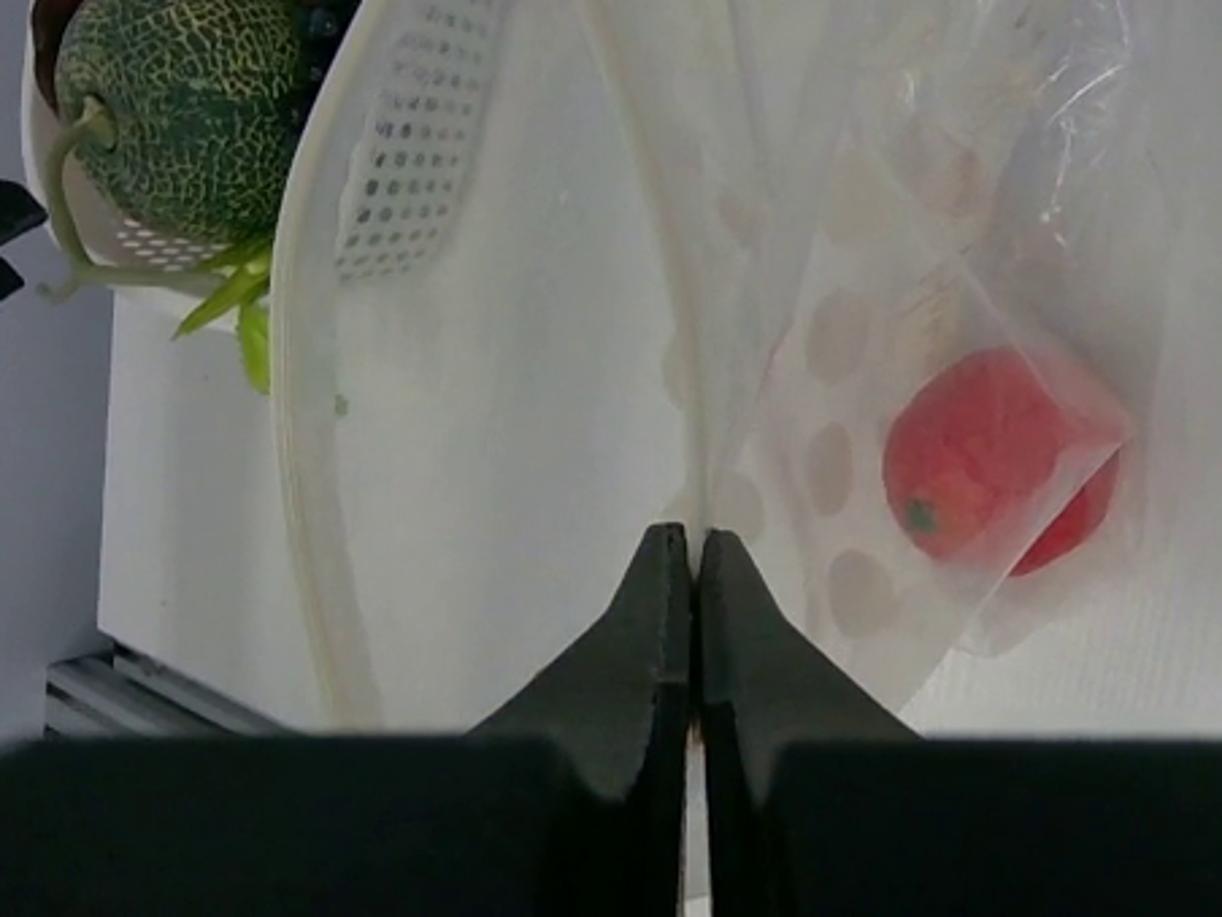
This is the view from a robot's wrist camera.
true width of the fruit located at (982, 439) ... 2.9in
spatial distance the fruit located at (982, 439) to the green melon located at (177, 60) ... 13.2in
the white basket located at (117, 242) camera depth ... 19.5in
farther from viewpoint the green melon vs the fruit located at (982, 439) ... the green melon
